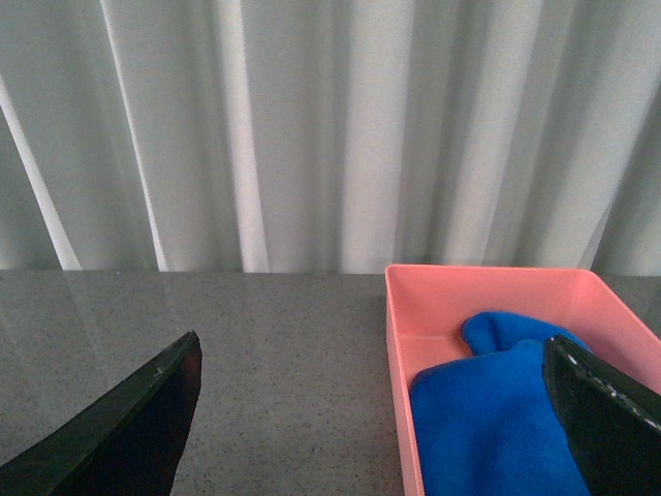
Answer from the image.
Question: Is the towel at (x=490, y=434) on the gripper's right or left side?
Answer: I'm going with right.

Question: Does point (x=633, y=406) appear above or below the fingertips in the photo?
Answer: Point (x=633, y=406) appears below the fingertips in the photo.

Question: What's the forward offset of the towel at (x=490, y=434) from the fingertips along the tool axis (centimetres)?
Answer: 15.5 centimeters along the approach axis.

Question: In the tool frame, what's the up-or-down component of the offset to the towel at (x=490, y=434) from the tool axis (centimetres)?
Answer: Jog 24.7 centimeters down.

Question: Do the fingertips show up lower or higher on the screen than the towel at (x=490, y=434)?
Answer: The fingertips are higher in the 2D image.

